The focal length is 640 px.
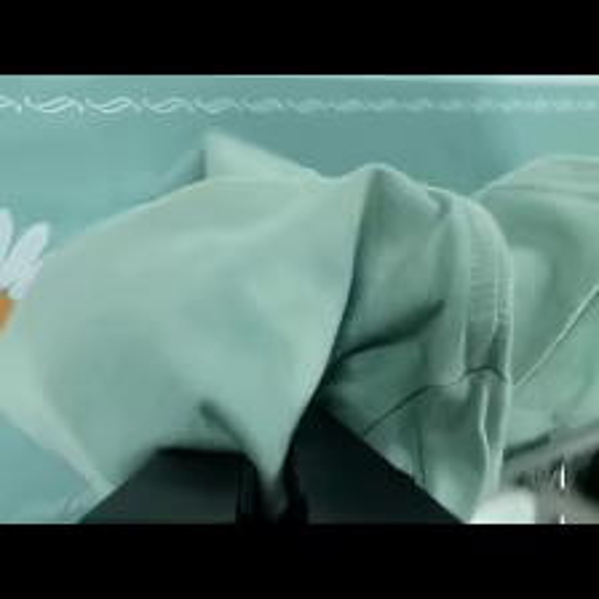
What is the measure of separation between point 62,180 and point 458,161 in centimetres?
31.2

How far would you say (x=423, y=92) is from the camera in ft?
1.654

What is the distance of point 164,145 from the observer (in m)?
0.405

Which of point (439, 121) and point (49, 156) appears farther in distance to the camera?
point (439, 121)

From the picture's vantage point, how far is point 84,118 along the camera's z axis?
38.2 centimetres

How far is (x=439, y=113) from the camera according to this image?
0.512 m

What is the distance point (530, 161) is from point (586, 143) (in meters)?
0.078

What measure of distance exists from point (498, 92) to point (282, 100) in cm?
21.0

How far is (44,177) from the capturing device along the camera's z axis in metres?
0.370

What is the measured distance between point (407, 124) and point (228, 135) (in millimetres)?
153

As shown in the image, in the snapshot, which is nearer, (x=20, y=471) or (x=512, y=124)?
(x=20, y=471)

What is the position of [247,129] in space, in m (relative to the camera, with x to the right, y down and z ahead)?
(-0.021, -0.122, 0.433)

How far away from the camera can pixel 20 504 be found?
1.177 feet

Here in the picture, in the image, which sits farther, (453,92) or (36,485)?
(453,92)

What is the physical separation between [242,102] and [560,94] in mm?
318

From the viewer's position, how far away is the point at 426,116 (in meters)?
0.505

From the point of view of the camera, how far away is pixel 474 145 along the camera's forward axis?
53.0 cm

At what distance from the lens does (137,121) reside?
0.397 m

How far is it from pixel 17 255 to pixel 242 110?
0.174m

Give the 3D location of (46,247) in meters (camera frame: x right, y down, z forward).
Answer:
(-0.134, -0.036, 0.369)

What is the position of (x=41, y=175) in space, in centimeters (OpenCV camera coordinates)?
(-13.7, -7.8, 36.9)
